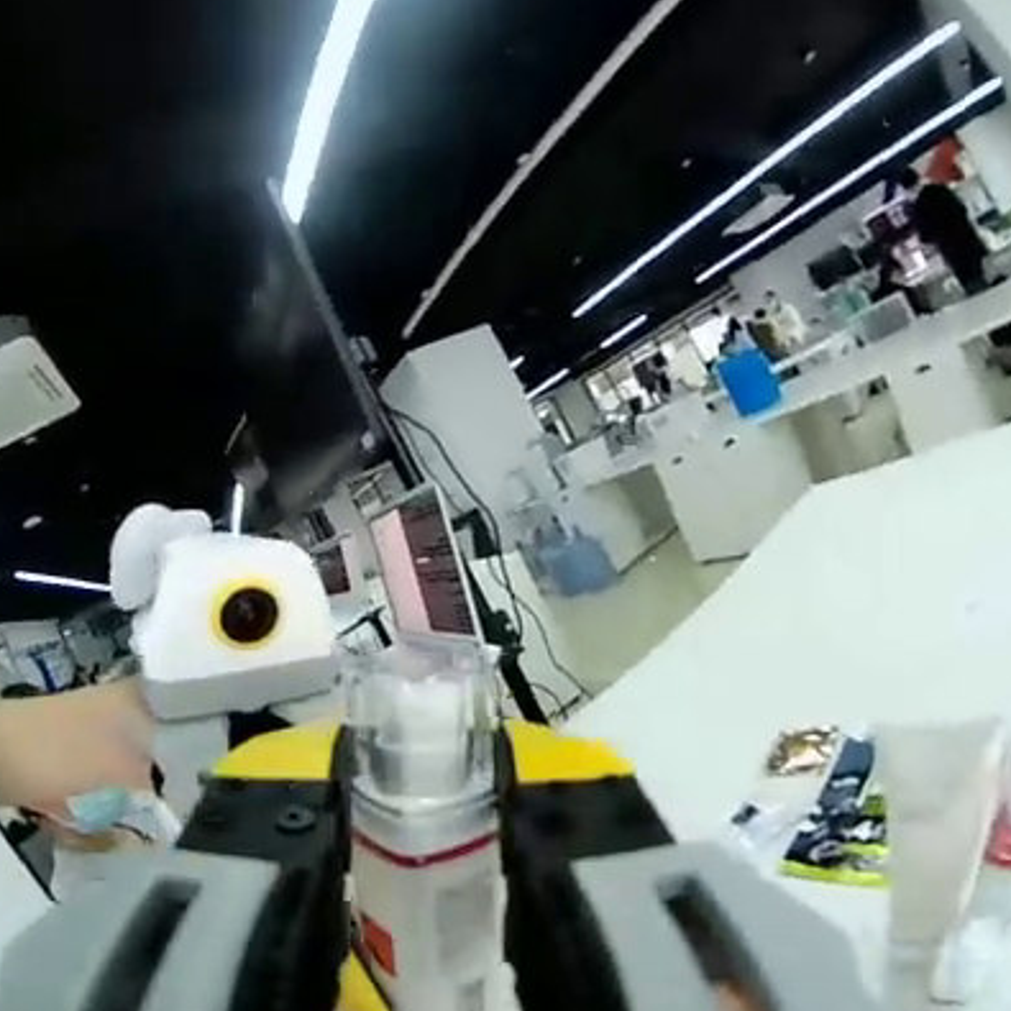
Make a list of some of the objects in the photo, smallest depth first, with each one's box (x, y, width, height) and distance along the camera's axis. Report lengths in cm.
- large black screen: [235, 187, 164, 333], 69.7 cm
- computer monitor: [369, 484, 112, 156], 80.9 cm
- computer monitor: [310, 532, 56, 69], 169.4 cm
- blue box: [717, 351, 64, 66], 253.0 cm
- white cabinet: [655, 420, 156, 143], 264.6 cm
- computer monitor: [806, 246, 57, 46], 356.7 cm
- white air conditioner: [724, 182, 69, 53], 399.2 cm

